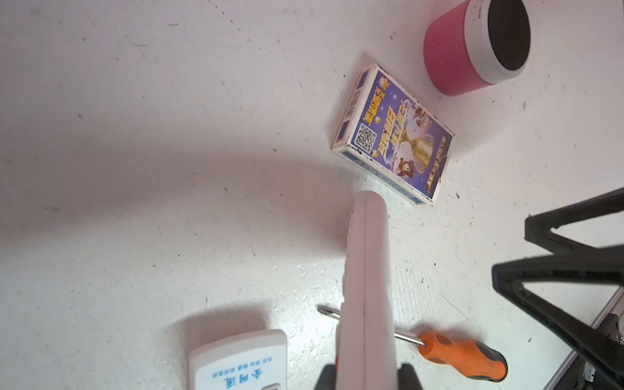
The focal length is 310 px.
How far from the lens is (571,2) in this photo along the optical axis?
0.347 m

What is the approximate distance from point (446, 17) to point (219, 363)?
26.3cm

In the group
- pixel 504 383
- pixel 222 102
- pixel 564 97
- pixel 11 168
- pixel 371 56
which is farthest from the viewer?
pixel 564 97

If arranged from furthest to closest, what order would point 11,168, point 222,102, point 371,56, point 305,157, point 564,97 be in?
1. point 564,97
2. point 371,56
3. point 305,157
4. point 222,102
5. point 11,168

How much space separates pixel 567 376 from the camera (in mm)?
348

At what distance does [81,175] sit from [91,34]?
0.198ft

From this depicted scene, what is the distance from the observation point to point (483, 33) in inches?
7.80

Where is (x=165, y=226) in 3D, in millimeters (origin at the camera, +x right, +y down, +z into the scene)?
(-73, 15, 175)

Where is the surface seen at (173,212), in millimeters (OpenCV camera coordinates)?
(-69, 9, 177)

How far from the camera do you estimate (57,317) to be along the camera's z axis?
15.9 cm

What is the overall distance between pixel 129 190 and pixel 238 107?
0.068 m

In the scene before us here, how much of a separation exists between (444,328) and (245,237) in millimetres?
193

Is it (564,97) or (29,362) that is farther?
(564,97)

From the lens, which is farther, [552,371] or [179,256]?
[552,371]

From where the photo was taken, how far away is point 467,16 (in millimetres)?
208

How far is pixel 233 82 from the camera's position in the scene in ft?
0.617

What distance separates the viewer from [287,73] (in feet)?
0.657

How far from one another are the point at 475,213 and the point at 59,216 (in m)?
0.291

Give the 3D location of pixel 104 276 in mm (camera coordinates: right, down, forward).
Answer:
(-96, 37, 166)

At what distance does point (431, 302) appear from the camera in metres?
0.255

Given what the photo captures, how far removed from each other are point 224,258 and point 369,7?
18.7cm

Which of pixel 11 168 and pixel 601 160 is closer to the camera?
pixel 11 168

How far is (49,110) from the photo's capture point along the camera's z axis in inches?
6.23
